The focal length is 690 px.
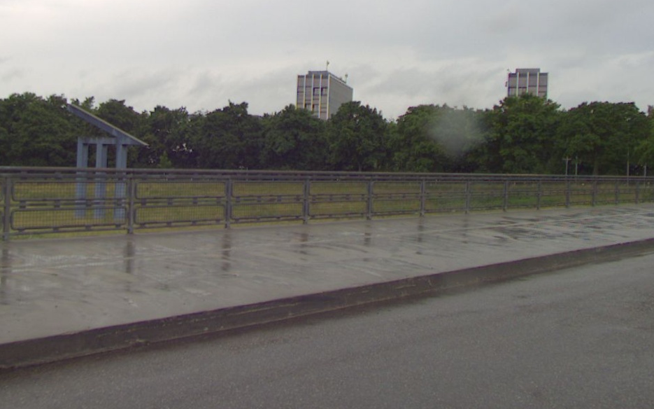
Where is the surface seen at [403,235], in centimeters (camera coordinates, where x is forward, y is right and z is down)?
(1309, 131, 53)

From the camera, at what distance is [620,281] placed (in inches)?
424

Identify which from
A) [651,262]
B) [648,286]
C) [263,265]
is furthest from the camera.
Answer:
[651,262]

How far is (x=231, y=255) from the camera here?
31.3 feet

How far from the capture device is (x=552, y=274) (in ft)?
36.8

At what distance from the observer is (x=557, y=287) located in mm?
9942

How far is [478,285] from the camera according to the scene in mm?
10079

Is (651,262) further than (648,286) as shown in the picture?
Yes

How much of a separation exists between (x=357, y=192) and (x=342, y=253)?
17.3 feet

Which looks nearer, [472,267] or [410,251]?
[472,267]

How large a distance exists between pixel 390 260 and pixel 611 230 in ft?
27.9

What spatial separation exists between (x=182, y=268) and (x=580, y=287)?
5.36 meters

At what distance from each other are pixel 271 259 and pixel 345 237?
3.19 metres

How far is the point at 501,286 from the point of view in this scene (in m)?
9.98

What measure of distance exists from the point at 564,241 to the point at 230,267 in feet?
25.1

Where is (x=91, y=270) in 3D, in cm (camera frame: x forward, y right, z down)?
(764, -268, 74)

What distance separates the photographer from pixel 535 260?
11.8 meters

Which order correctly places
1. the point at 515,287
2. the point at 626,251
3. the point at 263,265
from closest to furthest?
1. the point at 263,265
2. the point at 515,287
3. the point at 626,251

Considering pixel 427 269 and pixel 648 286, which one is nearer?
pixel 427 269

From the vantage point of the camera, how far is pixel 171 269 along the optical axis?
27.0ft

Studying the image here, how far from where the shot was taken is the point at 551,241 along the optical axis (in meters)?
13.5

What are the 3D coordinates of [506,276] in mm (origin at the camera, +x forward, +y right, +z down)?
(10806, 2496, 980)

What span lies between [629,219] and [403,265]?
1234 cm
